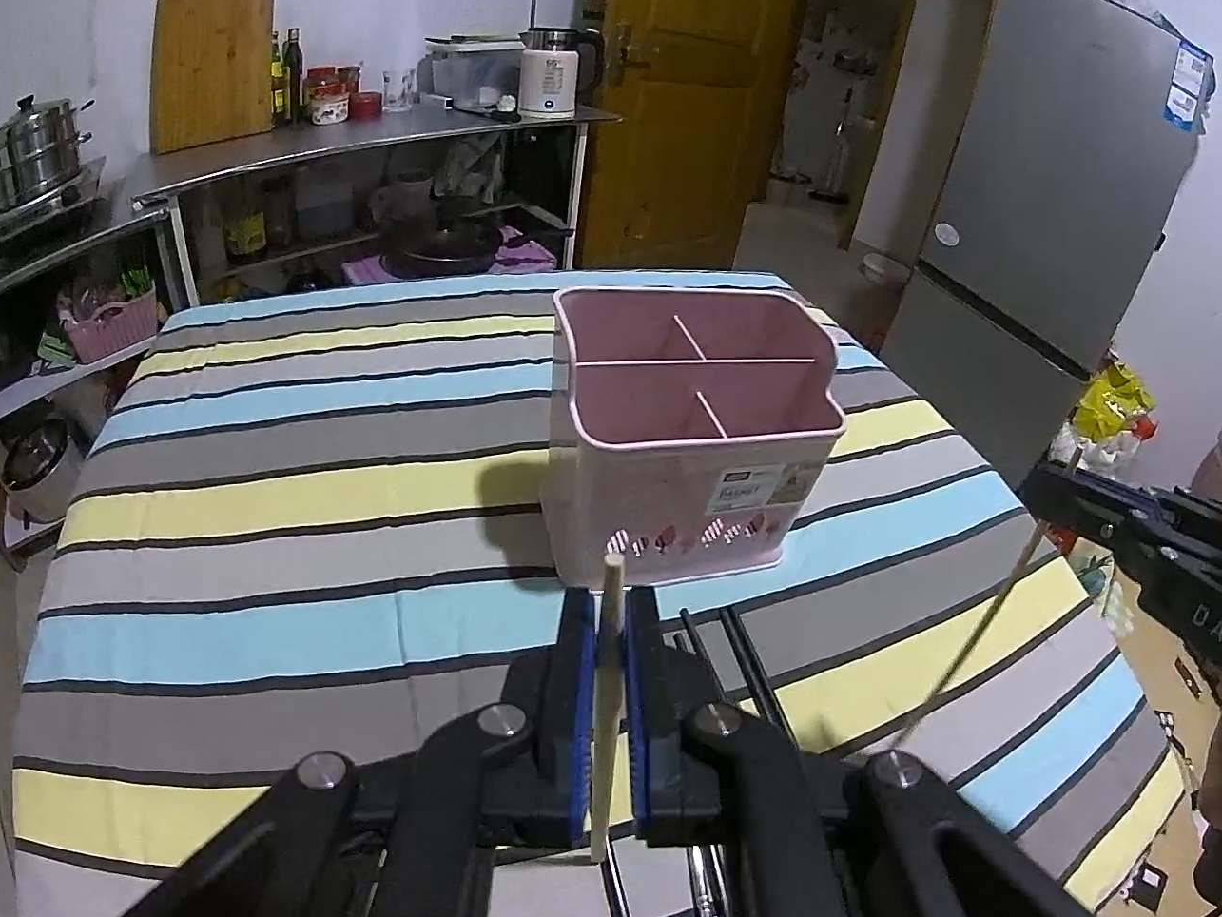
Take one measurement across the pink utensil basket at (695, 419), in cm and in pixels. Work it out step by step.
Real size: about 16.7 cm
Edges: (690, 577), (695, 290)
Size in pixels = sqrt((695 - 690)^2 + (577 - 290)^2) = 287 px
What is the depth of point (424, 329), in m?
0.510
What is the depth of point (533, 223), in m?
1.627
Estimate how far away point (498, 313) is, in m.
0.551
